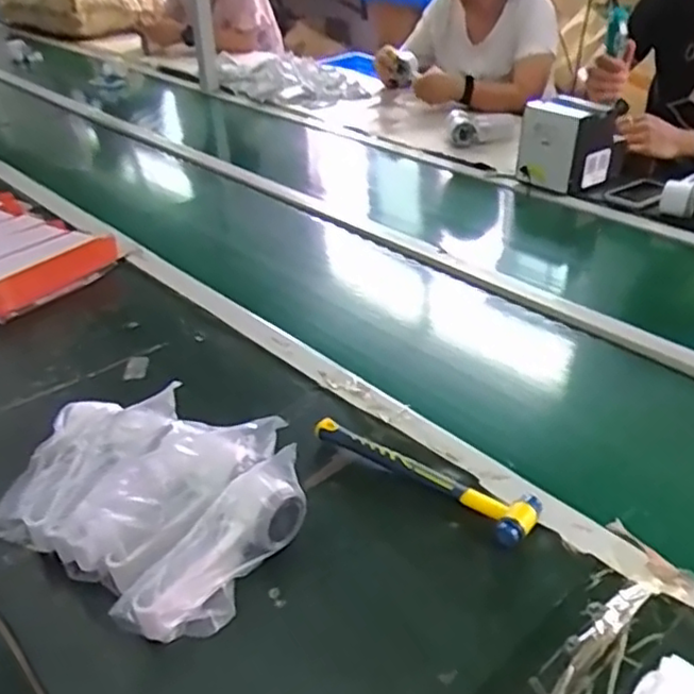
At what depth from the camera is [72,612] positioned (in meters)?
0.584

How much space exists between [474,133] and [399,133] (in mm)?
335

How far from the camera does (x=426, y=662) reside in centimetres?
51.8

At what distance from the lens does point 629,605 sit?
548mm

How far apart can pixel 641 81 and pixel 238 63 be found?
1167mm

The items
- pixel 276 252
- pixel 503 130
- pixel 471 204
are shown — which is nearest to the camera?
pixel 276 252

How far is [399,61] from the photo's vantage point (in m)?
1.828

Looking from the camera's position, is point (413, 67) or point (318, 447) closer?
point (318, 447)

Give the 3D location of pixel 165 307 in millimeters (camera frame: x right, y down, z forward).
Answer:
(-252, -53, 984)

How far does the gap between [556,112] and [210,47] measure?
46.80 inches

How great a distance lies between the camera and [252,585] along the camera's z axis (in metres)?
0.592

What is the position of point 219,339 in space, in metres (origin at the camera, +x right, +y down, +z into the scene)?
(-0.168, -0.009, 0.932)

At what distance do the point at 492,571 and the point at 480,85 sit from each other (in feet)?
5.092

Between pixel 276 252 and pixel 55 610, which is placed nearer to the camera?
pixel 55 610

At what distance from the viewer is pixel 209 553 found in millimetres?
566

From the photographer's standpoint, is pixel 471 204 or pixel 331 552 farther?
pixel 471 204

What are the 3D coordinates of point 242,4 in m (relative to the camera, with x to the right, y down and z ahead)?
(-0.352, -1.165, 2.469)

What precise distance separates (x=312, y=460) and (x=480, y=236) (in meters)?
1.607

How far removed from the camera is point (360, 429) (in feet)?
2.493

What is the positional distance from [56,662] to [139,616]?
0.072m

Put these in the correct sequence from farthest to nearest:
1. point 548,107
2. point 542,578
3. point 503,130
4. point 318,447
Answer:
point 503,130 → point 548,107 → point 318,447 → point 542,578

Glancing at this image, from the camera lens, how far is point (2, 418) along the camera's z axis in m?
0.836

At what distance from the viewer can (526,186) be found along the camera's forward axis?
4.451 ft
